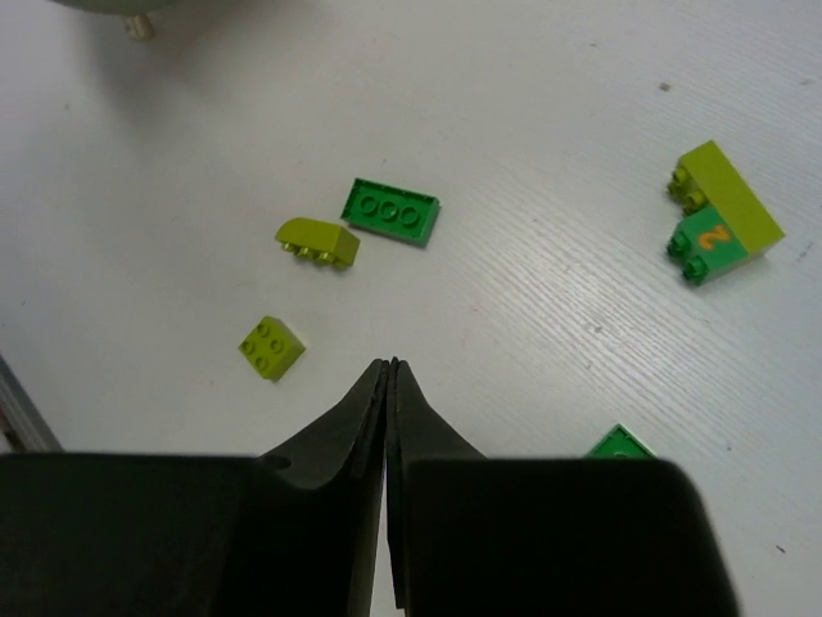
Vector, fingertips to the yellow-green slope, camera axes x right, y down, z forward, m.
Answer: (-0.055, -0.067, 0.183)
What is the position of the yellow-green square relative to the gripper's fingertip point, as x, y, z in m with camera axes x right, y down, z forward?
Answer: (-0.088, 0.006, 0.190)
